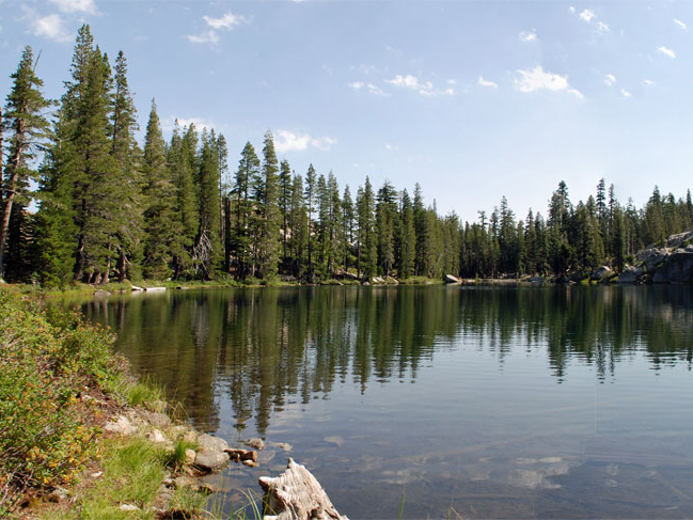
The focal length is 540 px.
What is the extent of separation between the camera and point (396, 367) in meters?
19.9

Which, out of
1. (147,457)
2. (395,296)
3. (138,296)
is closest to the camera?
(147,457)

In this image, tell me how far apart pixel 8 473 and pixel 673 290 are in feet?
277

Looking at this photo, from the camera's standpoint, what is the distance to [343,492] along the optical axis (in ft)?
29.8

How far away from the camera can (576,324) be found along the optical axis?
3355cm

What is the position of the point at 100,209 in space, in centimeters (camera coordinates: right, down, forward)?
(-2287, -471, 5327)

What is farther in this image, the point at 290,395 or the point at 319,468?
the point at 290,395

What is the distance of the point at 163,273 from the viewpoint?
71.3 meters

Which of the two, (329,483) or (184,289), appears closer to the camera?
(329,483)

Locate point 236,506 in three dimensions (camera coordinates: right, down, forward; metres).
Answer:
(-1.63, 3.72, 8.33)

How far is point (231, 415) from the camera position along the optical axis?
13.6m

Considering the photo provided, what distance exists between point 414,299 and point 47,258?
34.8 meters

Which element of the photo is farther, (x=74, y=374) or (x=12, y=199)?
(x=12, y=199)

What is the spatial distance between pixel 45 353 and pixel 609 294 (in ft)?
241

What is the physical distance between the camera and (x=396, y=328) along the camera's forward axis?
31715 mm

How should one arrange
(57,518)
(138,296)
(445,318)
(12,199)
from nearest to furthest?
(57,518) → (445,318) → (12,199) → (138,296)

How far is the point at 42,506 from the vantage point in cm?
680

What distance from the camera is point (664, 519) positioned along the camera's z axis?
776cm

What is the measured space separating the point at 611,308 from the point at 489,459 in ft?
136

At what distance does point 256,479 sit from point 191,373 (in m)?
9.43

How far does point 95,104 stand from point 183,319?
30.1 meters

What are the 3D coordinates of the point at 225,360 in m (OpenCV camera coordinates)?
(-4.40, 3.72, 20.50)

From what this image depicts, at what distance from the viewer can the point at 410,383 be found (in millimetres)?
17221
